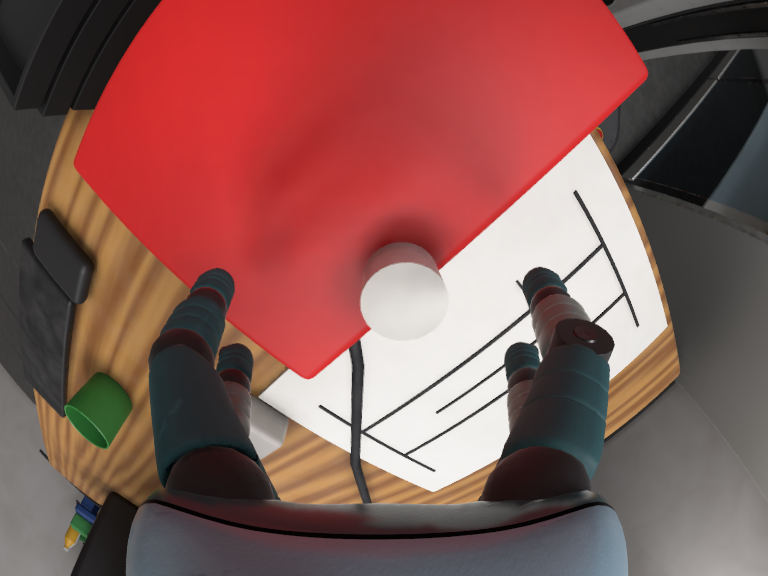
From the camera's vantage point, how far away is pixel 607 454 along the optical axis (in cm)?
165.4

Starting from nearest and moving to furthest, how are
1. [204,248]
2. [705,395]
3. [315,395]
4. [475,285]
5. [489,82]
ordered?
1. [489,82]
2. [204,248]
3. [475,285]
4. [315,395]
5. [705,395]

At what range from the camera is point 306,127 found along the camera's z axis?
14.6 cm

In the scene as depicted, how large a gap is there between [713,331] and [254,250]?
1.466 m

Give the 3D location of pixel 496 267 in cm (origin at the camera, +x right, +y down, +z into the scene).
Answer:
(10.5, -1.9, 28.1)

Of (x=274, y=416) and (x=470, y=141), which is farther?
(x=274, y=416)

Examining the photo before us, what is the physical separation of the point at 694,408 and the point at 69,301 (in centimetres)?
287.5

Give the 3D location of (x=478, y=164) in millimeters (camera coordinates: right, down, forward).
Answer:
(51, -66, 155)

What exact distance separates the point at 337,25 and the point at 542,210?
22.6 cm

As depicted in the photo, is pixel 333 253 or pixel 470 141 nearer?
pixel 470 141

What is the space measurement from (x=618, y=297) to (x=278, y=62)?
39.2 centimetres

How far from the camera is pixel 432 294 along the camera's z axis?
0.492ft

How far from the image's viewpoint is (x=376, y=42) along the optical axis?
0.414ft

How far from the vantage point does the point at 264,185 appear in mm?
158

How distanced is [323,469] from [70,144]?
22.67 inches

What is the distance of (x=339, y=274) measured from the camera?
7.16 inches

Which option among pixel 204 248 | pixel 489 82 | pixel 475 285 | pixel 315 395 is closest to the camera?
pixel 489 82

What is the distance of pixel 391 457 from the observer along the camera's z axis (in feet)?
1.321

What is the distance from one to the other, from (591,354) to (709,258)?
1.068m

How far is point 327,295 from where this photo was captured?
188 mm

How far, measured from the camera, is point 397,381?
1.107ft

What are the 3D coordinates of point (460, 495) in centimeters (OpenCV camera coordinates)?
(14.1, 38.3, 48.2)

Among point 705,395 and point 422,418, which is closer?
point 422,418
